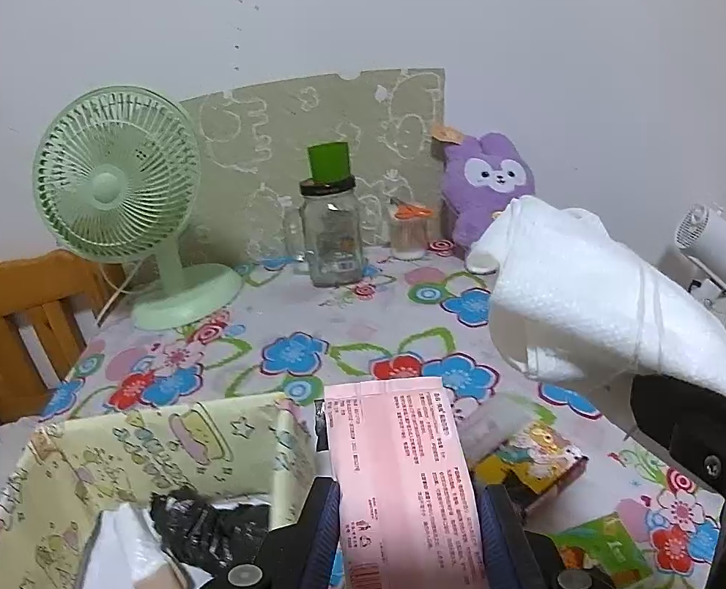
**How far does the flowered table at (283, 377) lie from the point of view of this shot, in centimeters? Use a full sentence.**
Relative to the camera, the flowered table at (283, 377) sits at a depth of 44 centimeters.

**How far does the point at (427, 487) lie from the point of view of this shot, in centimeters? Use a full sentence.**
Relative to the camera, the point at (427, 487) sits at a depth of 11 centimeters.

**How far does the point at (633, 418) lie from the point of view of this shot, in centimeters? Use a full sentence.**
Relative to the camera, the point at (633, 418) sits at a depth of 10 centimeters.

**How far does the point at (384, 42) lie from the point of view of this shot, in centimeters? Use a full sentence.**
Relative to the camera, the point at (384, 42) sits at a depth of 60 centimeters.

